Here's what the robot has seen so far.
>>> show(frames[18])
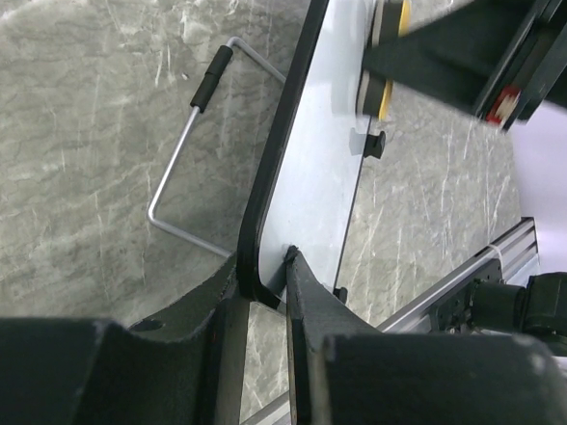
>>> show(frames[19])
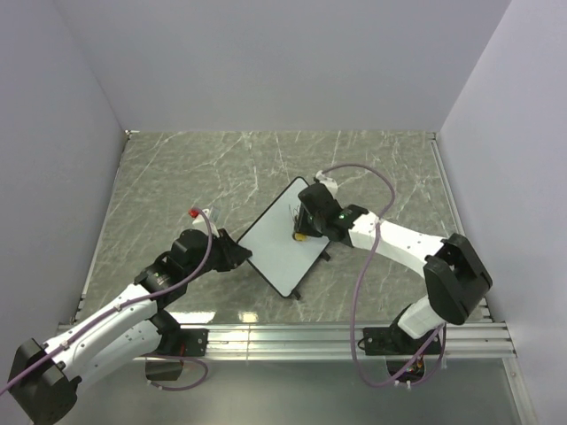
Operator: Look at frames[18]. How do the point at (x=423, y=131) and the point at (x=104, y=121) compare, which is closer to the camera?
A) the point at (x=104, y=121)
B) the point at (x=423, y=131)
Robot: A) the point at (x=104, y=121)
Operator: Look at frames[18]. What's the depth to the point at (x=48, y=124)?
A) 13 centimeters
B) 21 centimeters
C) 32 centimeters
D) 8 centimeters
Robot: B) 21 centimeters
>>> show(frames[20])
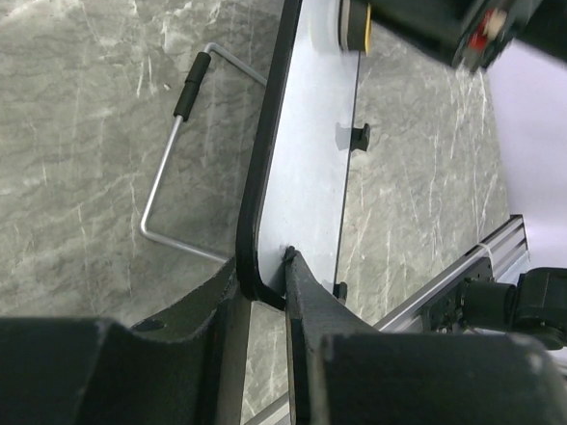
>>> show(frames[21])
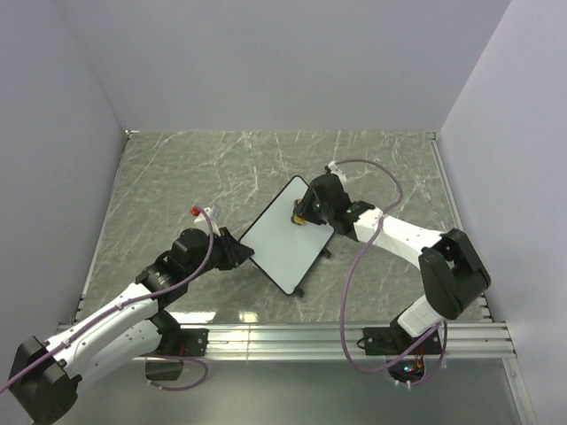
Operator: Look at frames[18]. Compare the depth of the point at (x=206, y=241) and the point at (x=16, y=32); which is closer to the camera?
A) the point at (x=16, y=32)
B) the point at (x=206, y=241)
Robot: A) the point at (x=16, y=32)
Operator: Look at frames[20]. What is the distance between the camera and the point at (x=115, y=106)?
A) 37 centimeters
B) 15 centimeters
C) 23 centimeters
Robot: C) 23 centimeters
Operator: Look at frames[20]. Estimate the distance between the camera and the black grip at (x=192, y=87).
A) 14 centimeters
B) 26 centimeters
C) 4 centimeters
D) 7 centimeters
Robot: B) 26 centimeters
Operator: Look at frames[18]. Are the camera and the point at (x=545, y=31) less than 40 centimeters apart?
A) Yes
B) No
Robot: A) Yes
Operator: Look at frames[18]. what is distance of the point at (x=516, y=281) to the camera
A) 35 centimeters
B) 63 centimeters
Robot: B) 63 centimeters
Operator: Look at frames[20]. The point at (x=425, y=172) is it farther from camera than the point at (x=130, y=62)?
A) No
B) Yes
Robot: B) Yes
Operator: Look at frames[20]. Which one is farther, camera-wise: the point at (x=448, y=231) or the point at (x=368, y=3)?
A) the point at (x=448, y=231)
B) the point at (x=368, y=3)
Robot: A) the point at (x=448, y=231)
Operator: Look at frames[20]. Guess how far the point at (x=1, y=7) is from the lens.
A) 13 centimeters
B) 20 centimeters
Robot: B) 20 centimeters
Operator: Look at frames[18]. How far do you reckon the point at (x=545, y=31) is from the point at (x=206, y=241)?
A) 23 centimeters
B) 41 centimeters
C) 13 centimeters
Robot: A) 23 centimeters
